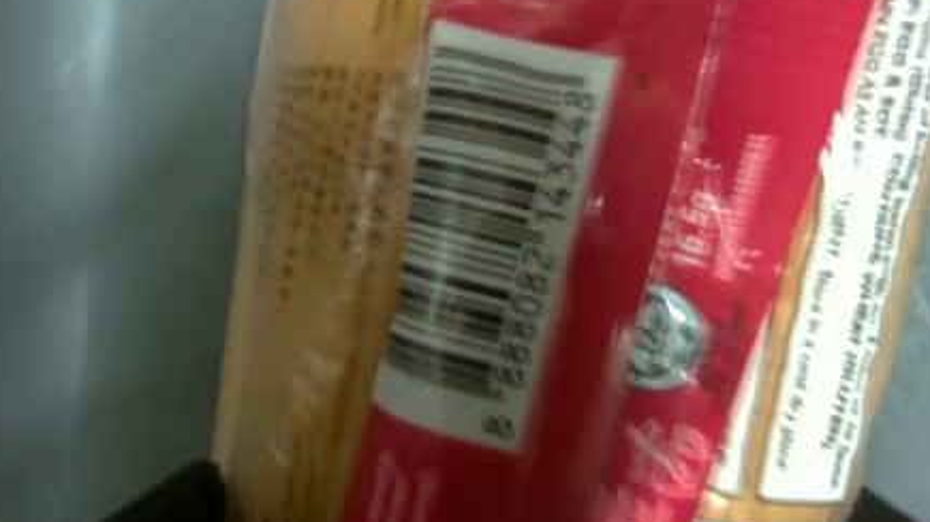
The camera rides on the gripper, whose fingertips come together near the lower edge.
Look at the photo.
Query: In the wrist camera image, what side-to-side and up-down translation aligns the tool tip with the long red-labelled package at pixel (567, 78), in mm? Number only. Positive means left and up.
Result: [-6, 61]
